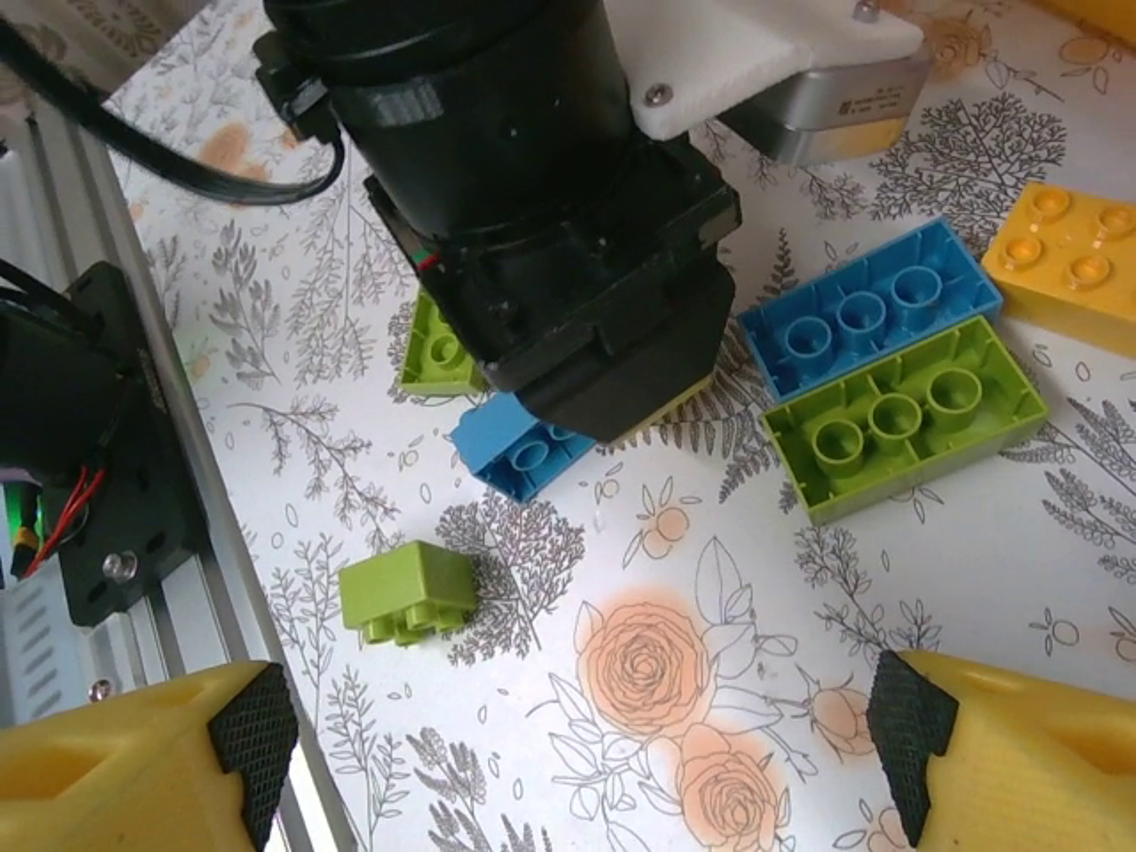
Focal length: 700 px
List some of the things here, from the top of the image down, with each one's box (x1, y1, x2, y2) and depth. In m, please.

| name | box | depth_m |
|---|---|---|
| yellow toy brick | [982, 183, 1136, 357] | 0.182 |
| blue toy brick | [740, 218, 1003, 401] | 0.197 |
| green toy brick | [763, 316, 1049, 524] | 0.188 |
| green toy brick | [339, 541, 477, 646] | 0.210 |

